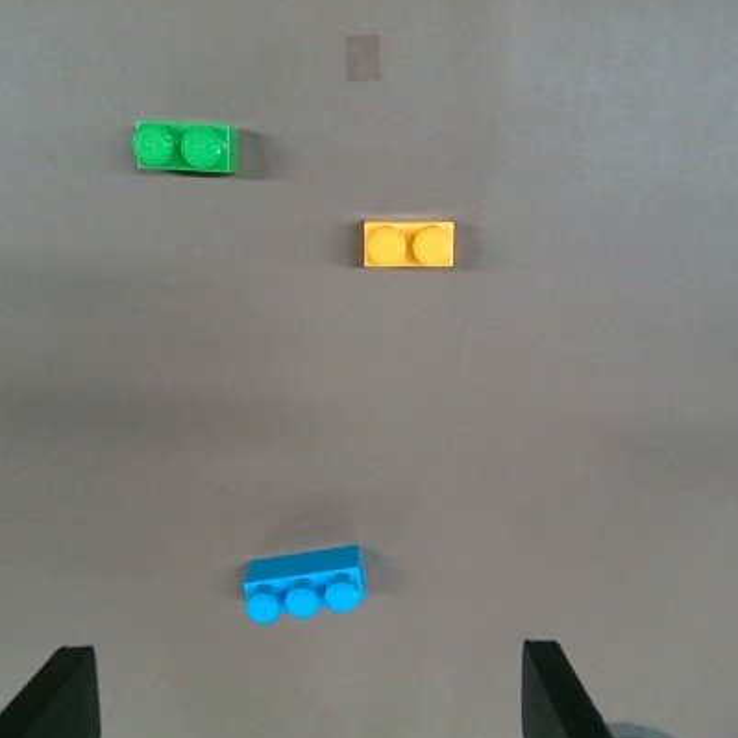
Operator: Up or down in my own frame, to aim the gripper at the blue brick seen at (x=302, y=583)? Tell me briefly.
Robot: Shift down.
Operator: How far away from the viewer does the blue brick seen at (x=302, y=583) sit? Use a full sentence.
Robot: The camera is 0.577 metres from the blue brick seen at (x=302, y=583).
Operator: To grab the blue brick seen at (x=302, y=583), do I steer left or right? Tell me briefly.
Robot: My answer: left.
